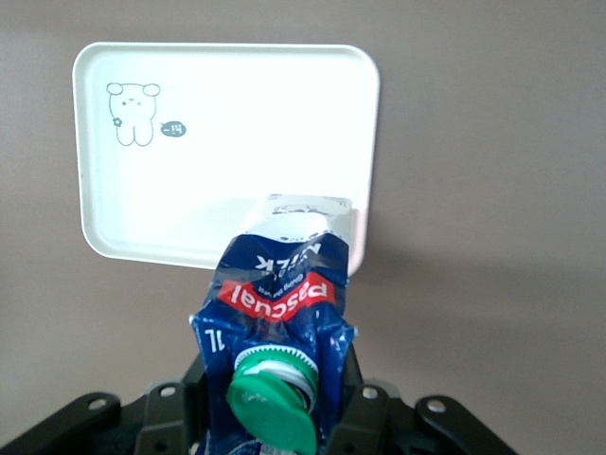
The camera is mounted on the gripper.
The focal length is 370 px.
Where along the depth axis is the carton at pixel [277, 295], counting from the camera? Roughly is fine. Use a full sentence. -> From the look of it, the carton at pixel [277, 295] is 0.15 meters from the camera.
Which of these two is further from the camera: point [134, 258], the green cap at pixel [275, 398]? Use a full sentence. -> Of point [134, 258] and the green cap at pixel [275, 398], the more remote from the camera is point [134, 258].
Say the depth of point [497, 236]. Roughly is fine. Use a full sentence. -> From the viewpoint of this photo, point [497, 236] is 0.34 meters away.
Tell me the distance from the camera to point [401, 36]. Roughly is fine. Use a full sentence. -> Relative to the camera, point [401, 36] sits at a depth of 0.32 meters.
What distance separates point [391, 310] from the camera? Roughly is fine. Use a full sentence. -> Along the camera's viewing axis, point [391, 310] is 0.37 meters out.
